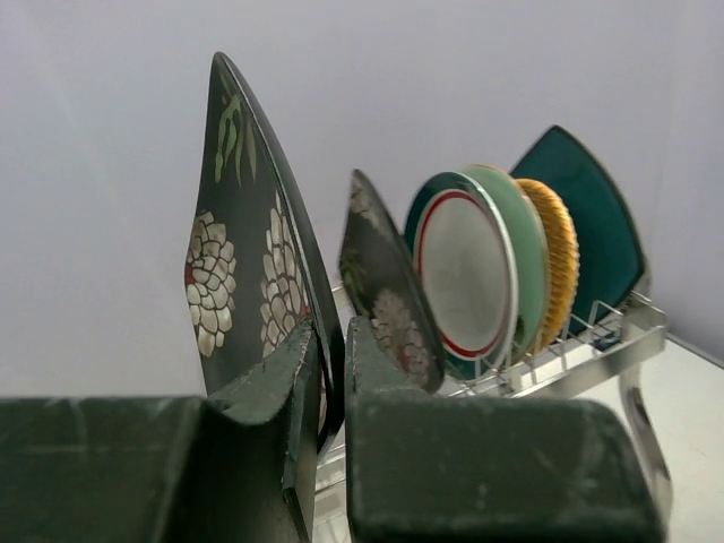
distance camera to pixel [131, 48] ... 44.7 cm.
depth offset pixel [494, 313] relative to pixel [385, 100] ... -18.4 cm.
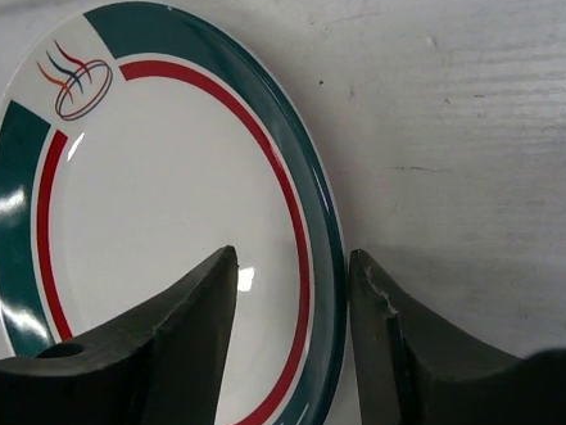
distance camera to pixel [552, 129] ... 12.9 cm.
